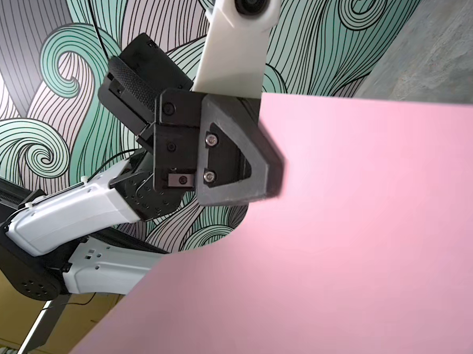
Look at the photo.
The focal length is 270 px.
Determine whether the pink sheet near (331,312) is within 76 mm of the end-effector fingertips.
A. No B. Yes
B

